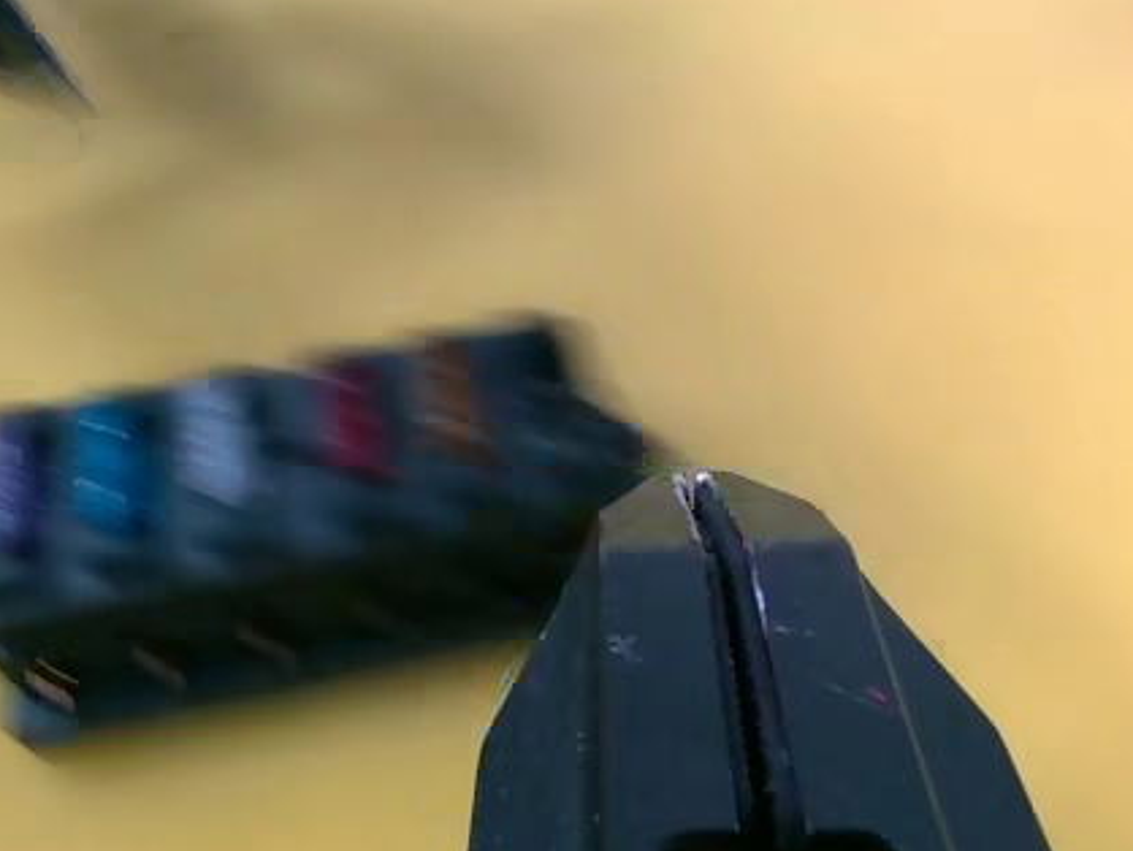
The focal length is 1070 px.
### Not the pixel distance, the real one: how far is the black fuse box at <234, 532> from the blue fuse at <115, 475>?
about 2.1 cm

### width of the blue fuse at <115, 475>?
about 1.1 cm

